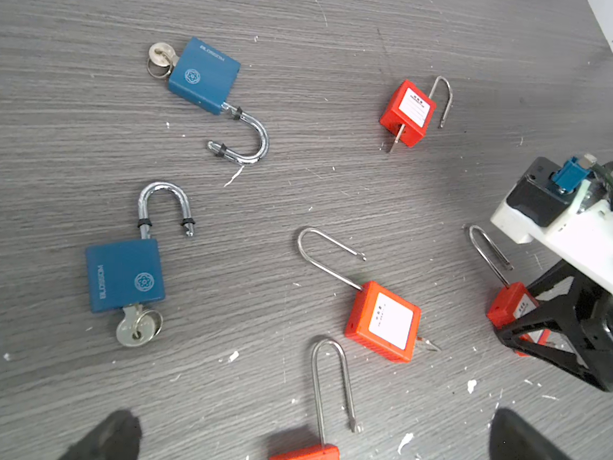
The spot at pixel (140, 242) lies at roughly 8 in from the camera.
The spot at pixel (583, 136) is farther from the camera than the spot at pixel (7, 62) by 10 in.
Relative to the camera, the spot at pixel (535, 89) sits at a depth of 18 in.
